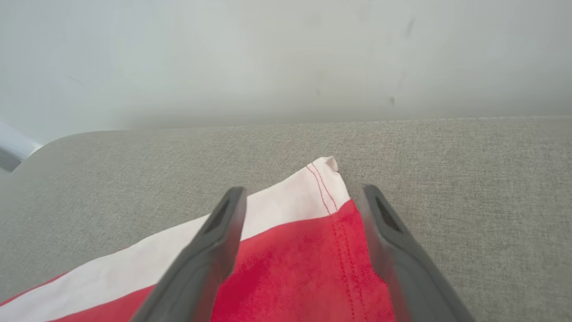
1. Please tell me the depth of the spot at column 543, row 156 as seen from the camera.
about 0.129 m
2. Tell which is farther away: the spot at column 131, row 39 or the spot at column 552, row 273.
the spot at column 131, row 39
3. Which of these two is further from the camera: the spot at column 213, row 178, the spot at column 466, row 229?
the spot at column 213, row 178
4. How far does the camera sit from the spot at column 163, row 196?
about 0.243 m
